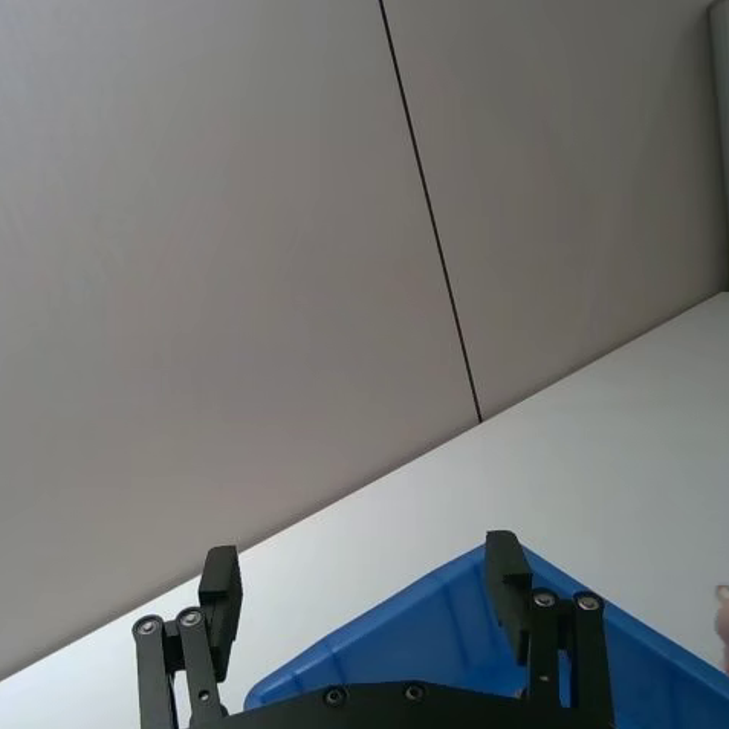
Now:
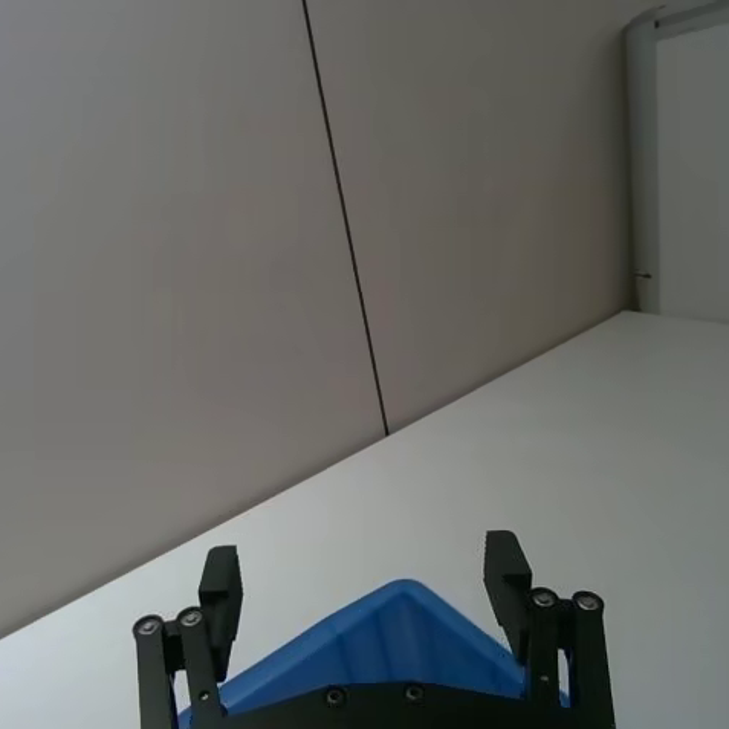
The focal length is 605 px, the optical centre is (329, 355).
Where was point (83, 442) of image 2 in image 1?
[210, 429]
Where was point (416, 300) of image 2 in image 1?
[504, 291]
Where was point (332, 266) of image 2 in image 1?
[422, 264]
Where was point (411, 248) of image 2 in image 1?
[497, 242]
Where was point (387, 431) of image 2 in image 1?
[480, 418]
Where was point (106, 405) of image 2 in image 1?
[228, 397]
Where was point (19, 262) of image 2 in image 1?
[154, 275]
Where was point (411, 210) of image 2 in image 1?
[495, 206]
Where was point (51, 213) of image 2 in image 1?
[178, 232]
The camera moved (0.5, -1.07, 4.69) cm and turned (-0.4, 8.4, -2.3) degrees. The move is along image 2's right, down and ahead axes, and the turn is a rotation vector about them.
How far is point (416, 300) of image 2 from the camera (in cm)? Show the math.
In image 1: (504, 291)
Lens distortion: small
With the camera's turn undone = (504, 291) rotated by (0.4, -8.4, 2.3) degrees = (414, 294)
Shift in y = 294 - 300 = -6 px, too small to triangulate
Depth by eye ~ 60.0 cm
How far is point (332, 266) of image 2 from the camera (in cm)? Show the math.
In image 1: (422, 264)
Lens distortion: small
With the camera's turn undone = (422, 264) rotated by (0.4, -8.4, 2.3) degrees = (336, 263)
Shift in x = 336 - 332 = 4 px, too small to triangulate
Depth by eye ~ 53.7 cm
